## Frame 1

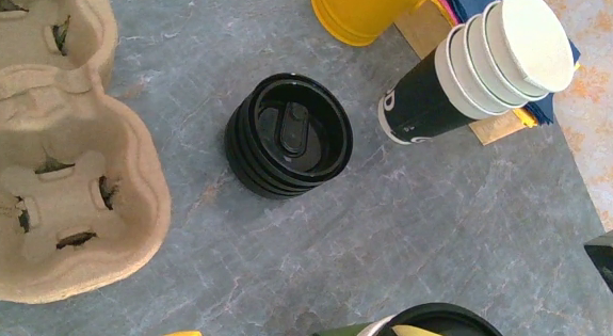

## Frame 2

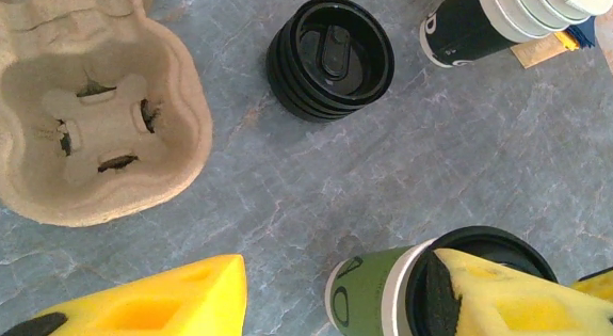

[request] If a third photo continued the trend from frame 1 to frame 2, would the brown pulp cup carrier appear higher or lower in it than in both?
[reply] Higher.
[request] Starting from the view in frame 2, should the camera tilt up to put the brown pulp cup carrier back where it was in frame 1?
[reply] Yes.
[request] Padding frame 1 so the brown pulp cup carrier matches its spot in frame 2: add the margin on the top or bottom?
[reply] Bottom.
